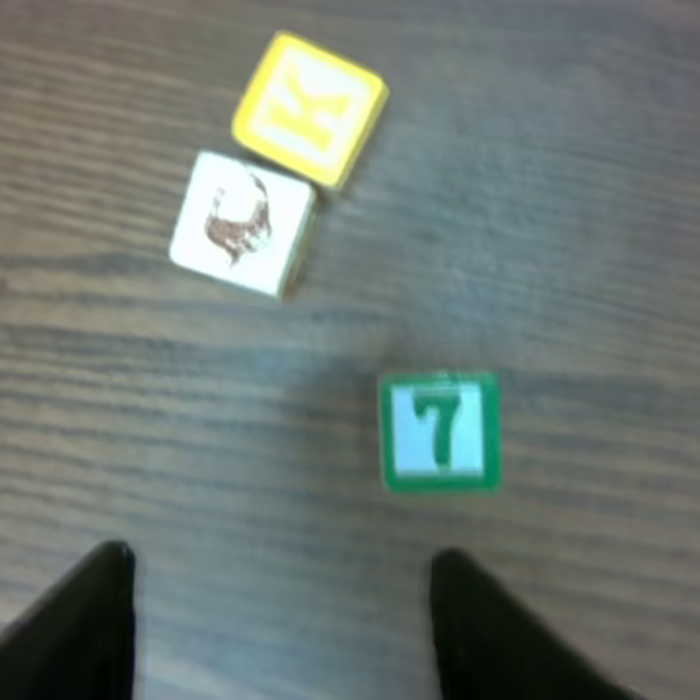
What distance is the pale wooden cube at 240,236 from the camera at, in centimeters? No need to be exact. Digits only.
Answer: 16
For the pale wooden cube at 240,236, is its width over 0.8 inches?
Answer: yes
